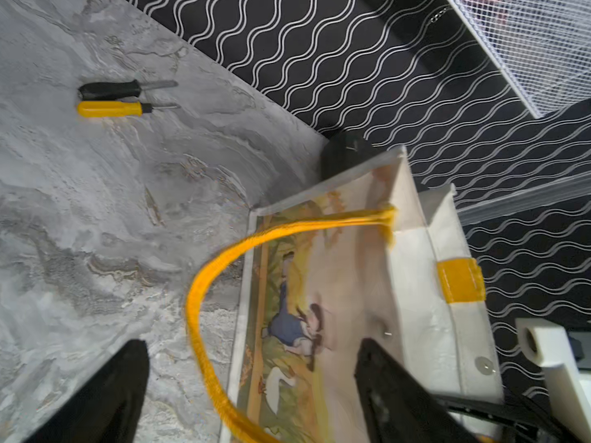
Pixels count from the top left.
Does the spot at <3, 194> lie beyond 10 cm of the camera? Yes
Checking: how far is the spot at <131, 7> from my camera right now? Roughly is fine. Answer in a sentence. In camera coordinates, the spot at <131, 7> has a depth of 38 cm.
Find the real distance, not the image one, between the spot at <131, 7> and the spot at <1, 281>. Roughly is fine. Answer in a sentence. Between the spot at <131, 7> and the spot at <1, 281>, the distance is 40 cm.
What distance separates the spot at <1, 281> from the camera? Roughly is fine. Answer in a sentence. The spot at <1, 281> has a depth from the camera of 22 cm.
